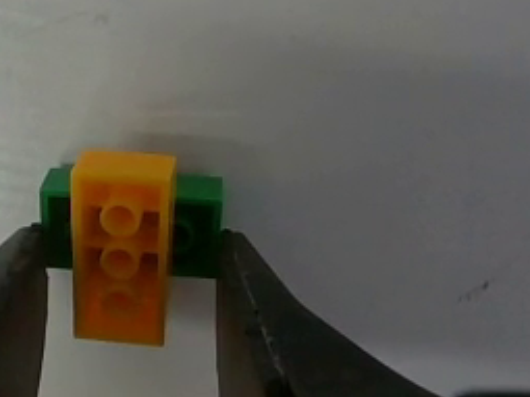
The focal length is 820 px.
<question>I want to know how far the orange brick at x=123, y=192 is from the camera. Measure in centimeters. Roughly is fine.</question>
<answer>approximately 13 centimeters</answer>
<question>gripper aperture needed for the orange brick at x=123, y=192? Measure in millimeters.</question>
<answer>approximately 16 millimeters</answer>
